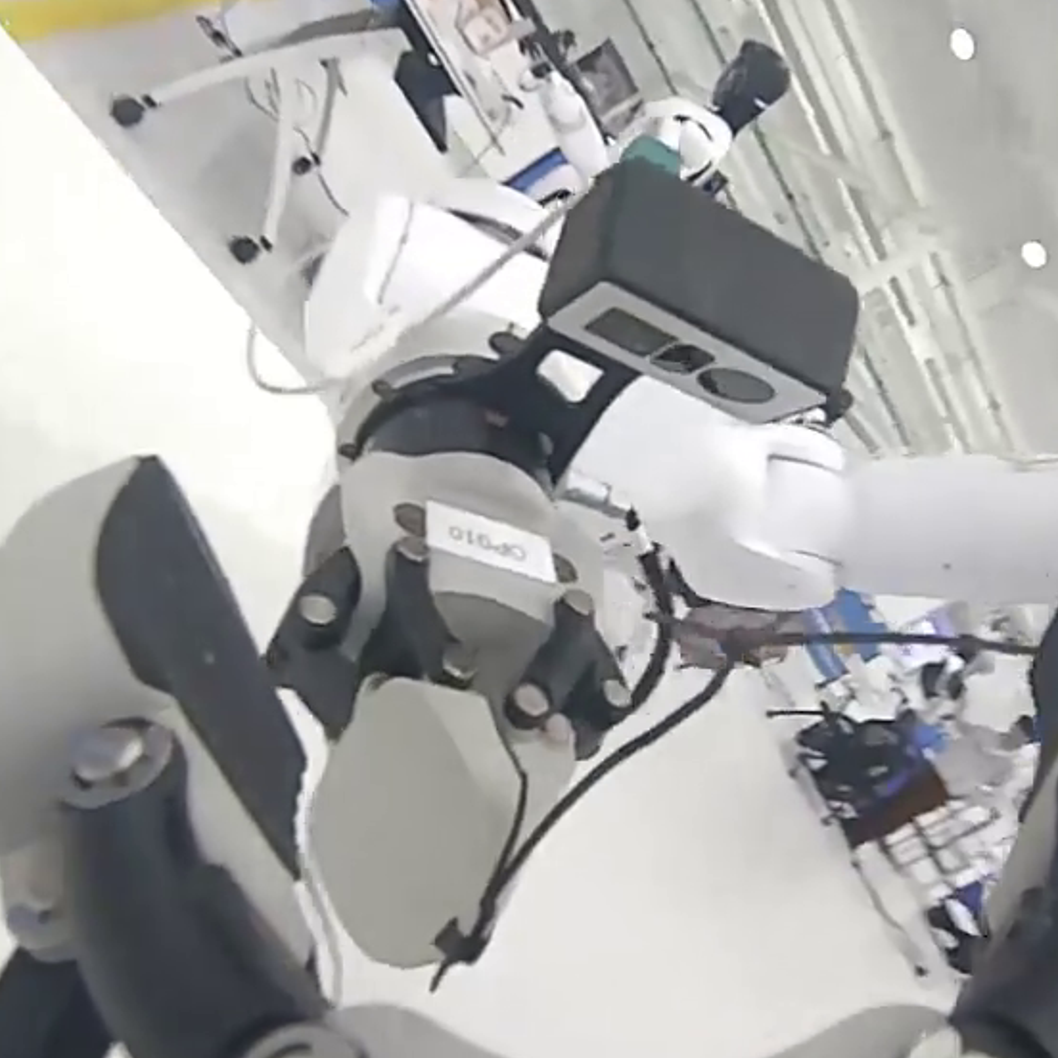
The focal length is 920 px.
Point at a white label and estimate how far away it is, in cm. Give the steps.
Location: (453, 529)
Edge pixels: (428, 522), (554, 562)
Span in pixels = √((554 − 428)² + (562 − 522)²) = 132 px
Physical span ≈ 3.4 cm
Depth = focal length × physical span / span in pixels = 920 × 3.4 / 132 = 23.7 cm
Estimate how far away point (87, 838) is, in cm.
7.1
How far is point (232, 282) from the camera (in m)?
2.16
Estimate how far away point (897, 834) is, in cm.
484.7
